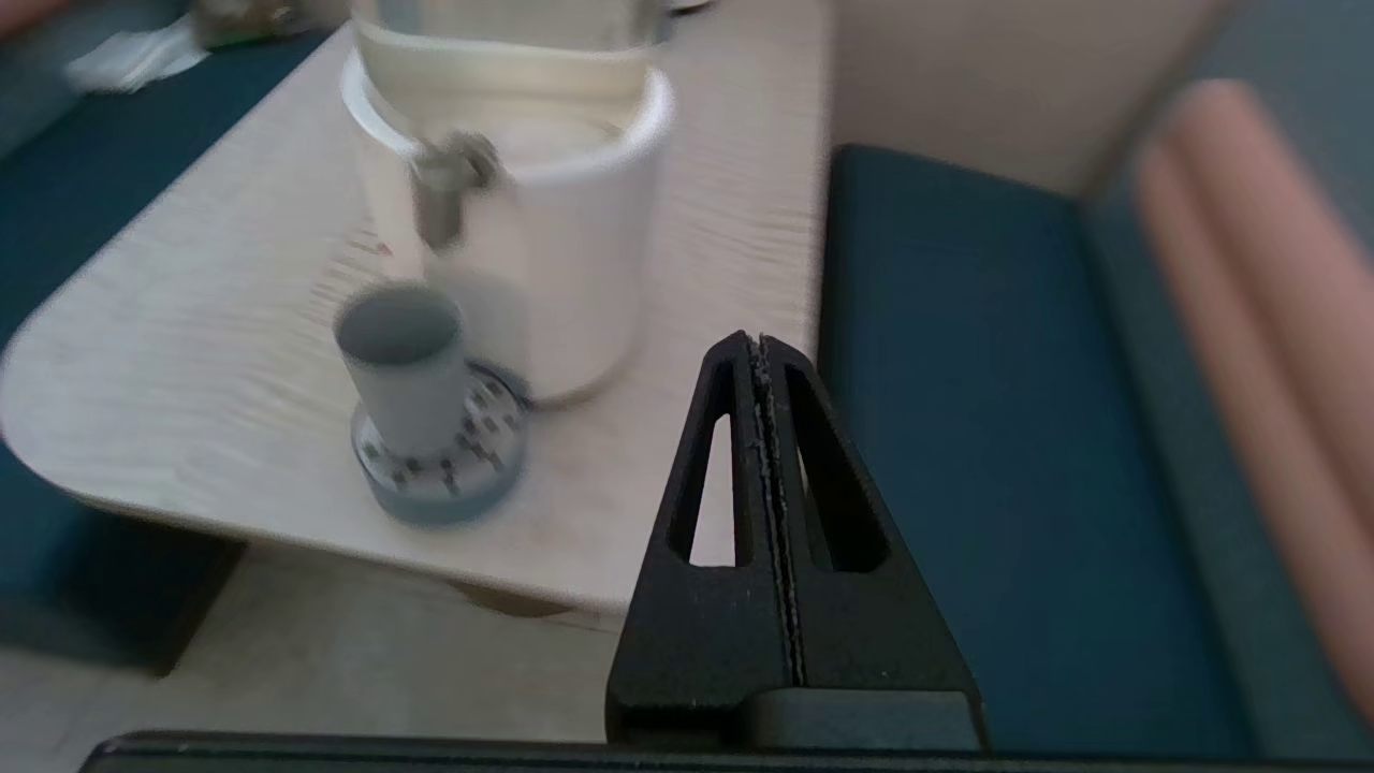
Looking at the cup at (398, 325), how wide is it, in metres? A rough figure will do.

0.07

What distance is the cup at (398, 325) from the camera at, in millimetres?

435

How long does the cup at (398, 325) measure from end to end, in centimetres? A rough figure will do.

12

